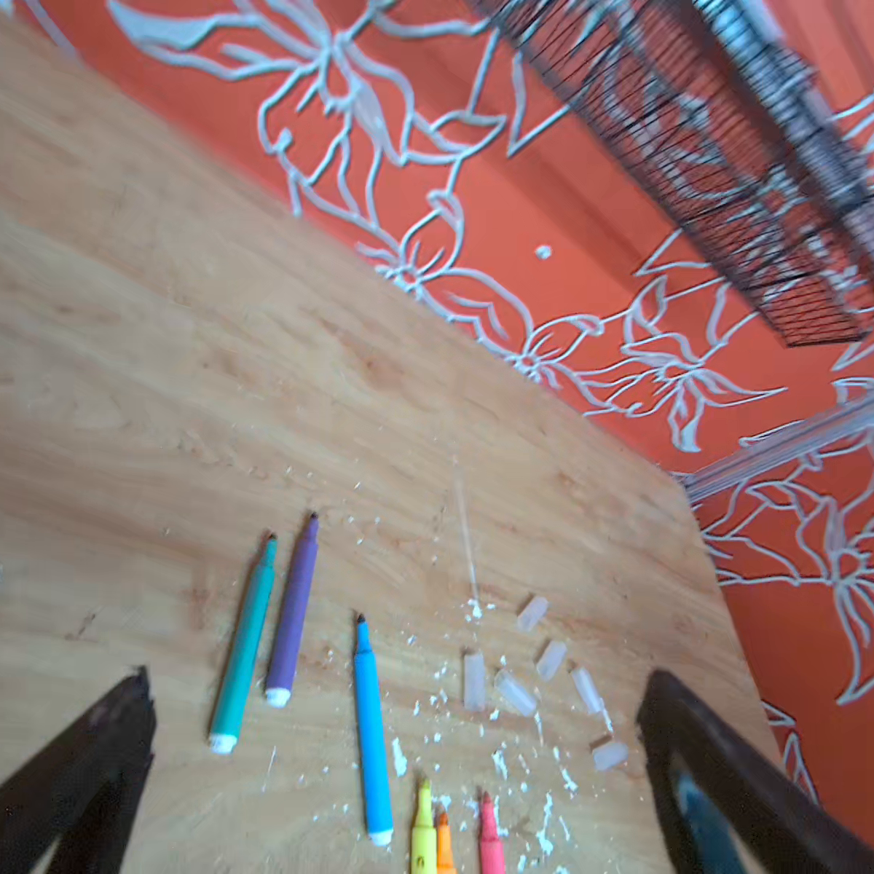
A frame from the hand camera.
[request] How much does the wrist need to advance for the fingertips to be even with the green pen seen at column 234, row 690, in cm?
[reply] 12.6
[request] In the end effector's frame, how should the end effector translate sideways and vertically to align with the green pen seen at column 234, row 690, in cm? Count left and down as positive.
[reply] (+8.7, +16.7)
